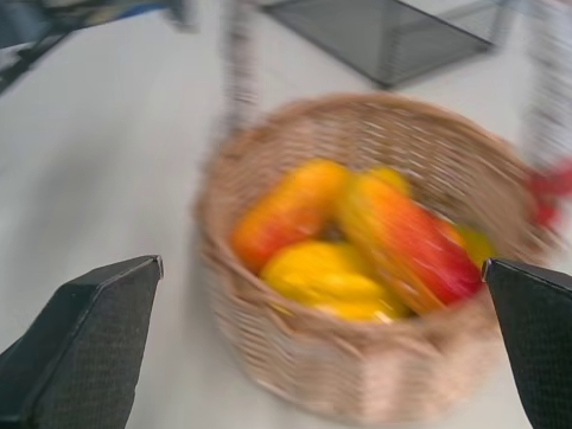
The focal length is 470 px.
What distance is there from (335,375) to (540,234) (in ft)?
0.378

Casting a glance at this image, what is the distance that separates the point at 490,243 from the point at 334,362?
0.140 meters

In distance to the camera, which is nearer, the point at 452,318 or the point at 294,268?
the point at 452,318

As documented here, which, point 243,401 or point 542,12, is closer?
point 542,12

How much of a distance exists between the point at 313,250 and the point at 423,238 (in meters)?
0.060

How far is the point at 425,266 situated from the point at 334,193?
0.079 metres

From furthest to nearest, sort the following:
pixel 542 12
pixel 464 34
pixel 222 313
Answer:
pixel 464 34
pixel 222 313
pixel 542 12

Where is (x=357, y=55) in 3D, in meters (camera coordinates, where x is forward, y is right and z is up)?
(0.548, 0.083, 0.184)

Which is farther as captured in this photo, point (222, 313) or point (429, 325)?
point (222, 313)

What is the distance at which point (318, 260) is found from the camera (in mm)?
256

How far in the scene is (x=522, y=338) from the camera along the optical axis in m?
0.085

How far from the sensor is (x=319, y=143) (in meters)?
0.314

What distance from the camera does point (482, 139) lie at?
276 millimetres

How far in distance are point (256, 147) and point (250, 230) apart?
0.051 meters

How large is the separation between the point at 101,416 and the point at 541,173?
190 mm

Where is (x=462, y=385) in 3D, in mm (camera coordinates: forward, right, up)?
(228, 88, -85)

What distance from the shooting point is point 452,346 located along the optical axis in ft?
0.601

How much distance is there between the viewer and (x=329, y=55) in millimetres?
552

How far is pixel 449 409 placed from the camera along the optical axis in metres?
0.242

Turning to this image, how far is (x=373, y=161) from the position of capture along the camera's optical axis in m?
0.328

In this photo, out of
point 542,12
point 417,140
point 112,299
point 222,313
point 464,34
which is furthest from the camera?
point 464,34

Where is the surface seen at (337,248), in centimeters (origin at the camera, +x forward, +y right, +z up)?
(26.4, 2.9, -1.9)

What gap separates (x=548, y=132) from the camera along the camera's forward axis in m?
0.186
